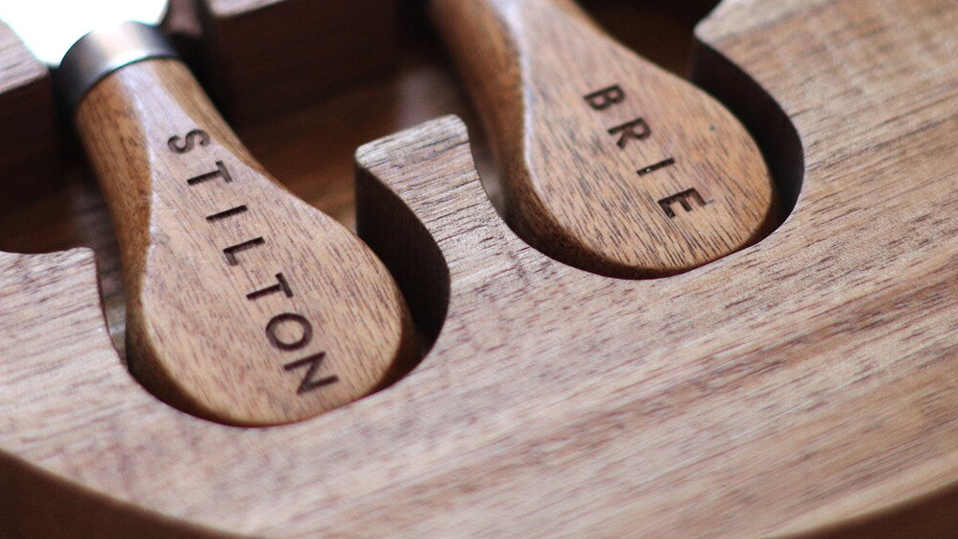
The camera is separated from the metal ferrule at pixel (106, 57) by 24.4 cm.
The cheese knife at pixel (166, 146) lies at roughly 23.5 cm from the camera.
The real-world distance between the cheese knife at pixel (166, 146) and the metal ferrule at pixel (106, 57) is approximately 1.6 cm.
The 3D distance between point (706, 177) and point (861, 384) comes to 3.1 cm.
